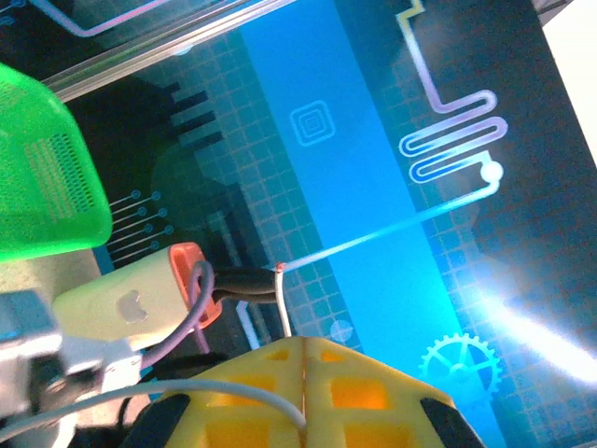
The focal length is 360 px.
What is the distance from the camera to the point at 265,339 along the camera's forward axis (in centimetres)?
71.5

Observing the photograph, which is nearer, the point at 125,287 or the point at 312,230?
the point at 125,287

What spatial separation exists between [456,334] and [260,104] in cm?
58.4

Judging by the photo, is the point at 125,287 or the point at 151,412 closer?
the point at 151,412

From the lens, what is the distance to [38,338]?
14.6 cm

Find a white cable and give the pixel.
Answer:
[281,309]

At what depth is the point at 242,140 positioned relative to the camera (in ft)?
2.347

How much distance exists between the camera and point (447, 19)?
0.675 meters

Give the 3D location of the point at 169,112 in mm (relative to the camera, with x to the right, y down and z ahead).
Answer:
(-259, -223, 726)

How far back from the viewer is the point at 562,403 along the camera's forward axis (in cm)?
67.6

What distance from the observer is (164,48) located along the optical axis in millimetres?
699

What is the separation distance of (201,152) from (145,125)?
0.426 feet

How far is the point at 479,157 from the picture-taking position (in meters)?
0.676

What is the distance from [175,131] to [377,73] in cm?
41.0

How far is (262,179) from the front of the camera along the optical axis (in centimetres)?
71.4

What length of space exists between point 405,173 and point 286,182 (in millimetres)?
227

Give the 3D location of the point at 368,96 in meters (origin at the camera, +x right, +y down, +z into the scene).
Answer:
(0.135, -0.242, 0.691)

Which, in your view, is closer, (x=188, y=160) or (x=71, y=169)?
(x=71, y=169)
